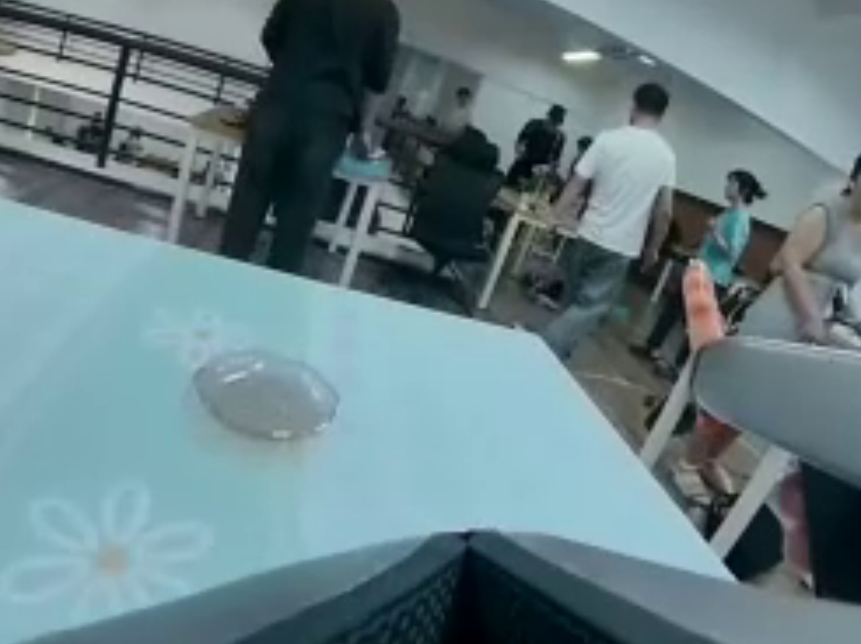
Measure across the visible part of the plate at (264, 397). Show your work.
Actual span ≈ 15.0 cm
Opposite edges: (197, 393), (334, 393)
Span in the image = 334 - 197 = 137 px
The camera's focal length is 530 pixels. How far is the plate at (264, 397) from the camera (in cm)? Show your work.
Depth = focal length * actual span / span in the image = 530 * 15.0 / 137 = 58.0 cm
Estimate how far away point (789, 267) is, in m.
1.876
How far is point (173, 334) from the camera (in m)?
0.624
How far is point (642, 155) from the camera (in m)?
2.707
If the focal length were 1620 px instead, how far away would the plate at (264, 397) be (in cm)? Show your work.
Depth = focal length * actual span / span in the image = 1620 * 15.0 / 137 = 177.4 cm
